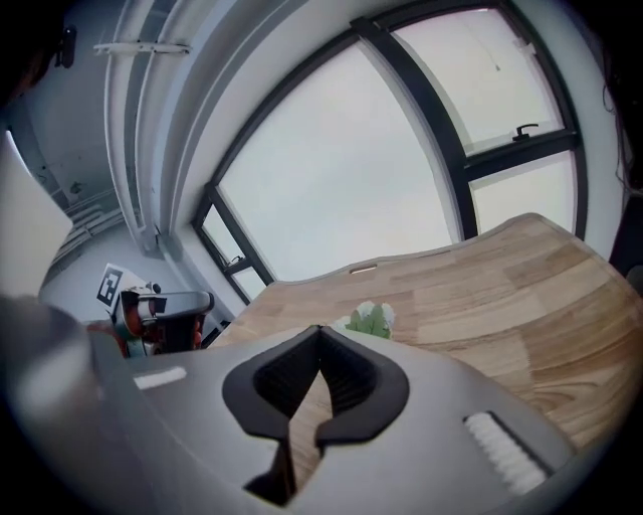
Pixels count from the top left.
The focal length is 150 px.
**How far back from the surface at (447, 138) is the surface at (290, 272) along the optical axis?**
Approximately 0.985 metres.

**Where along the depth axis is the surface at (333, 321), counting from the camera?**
Estimated at 0.416 metres.

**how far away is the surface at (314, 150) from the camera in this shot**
Approximately 0.792 metres.

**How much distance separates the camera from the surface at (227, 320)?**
Looks like 2.313 metres.

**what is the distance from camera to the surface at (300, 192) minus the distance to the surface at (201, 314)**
By about 0.801 metres.

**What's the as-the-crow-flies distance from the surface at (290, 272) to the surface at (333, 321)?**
1.057 metres

